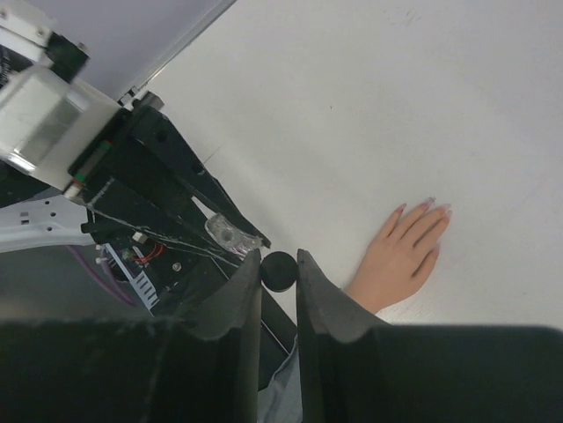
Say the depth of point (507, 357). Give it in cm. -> 3.1
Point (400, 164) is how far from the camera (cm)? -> 51.5
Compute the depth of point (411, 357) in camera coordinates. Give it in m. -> 0.031
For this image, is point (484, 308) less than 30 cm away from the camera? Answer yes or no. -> no
